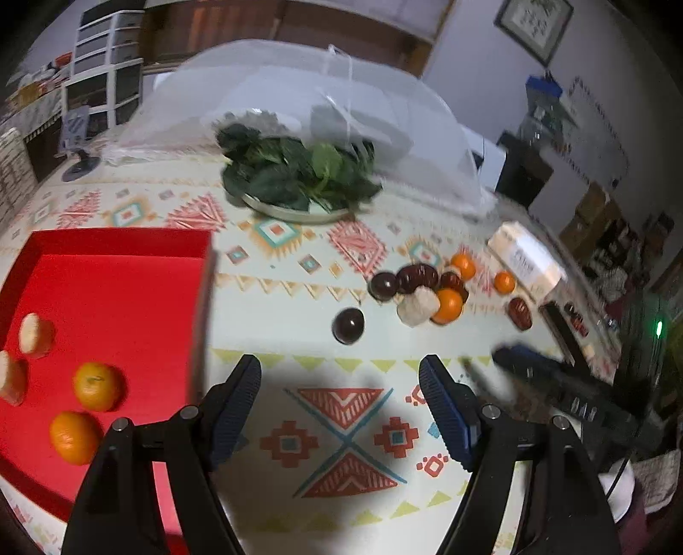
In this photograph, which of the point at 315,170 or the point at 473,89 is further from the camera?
the point at 473,89

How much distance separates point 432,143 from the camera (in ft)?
1.294

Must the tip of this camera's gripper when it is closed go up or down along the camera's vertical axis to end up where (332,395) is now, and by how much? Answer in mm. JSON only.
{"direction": "down", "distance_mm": 42}

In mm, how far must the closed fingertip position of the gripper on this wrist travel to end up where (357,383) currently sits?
72

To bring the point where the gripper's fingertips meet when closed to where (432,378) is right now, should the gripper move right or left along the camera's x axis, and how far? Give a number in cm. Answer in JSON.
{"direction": "right", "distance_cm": 3.5}

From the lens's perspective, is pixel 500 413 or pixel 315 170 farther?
pixel 315 170

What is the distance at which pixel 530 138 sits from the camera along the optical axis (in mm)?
1135

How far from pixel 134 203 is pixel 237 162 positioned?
140 mm

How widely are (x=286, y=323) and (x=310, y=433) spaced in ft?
0.286

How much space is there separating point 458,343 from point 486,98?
158.6 cm

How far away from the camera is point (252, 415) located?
0.500 feet

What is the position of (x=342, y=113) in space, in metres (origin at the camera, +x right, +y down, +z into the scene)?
(0.004, -0.335, 0.422)

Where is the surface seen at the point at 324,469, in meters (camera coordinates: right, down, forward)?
(-0.011, 0.119, 0.142)

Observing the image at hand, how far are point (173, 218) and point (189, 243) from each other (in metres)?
0.075

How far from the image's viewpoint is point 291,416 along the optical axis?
0.526ft

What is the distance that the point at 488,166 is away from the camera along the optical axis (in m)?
0.866

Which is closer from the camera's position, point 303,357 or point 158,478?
point 158,478

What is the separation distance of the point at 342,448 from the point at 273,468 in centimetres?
4.9

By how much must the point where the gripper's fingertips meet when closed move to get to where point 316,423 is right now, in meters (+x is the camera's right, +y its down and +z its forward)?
(-0.016, 0.057, 0.032)

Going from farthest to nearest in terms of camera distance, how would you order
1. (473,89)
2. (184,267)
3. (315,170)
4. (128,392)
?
(473,89)
(315,170)
(184,267)
(128,392)

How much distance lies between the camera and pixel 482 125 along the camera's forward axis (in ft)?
3.923

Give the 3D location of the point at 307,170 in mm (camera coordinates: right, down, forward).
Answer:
(-36, -128, 264)

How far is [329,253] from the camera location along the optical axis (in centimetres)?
27.0

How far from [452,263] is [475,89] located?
1444 millimetres

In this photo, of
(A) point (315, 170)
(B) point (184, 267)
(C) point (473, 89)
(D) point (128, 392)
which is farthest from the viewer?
(C) point (473, 89)

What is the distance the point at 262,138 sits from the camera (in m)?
0.259

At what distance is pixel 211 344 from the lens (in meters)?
0.173
